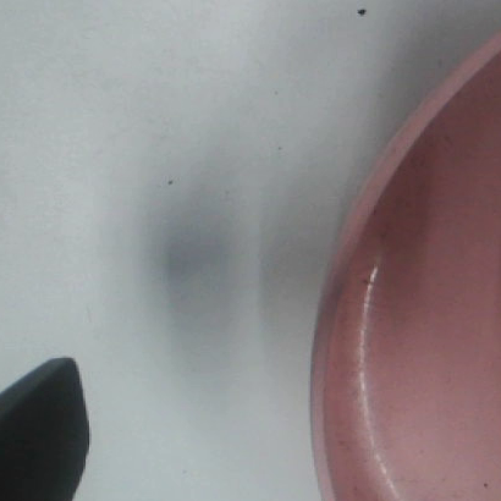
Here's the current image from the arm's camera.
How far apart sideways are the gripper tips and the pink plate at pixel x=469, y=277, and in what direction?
Right 5 centimetres
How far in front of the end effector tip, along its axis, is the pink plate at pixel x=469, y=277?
About 5 centimetres
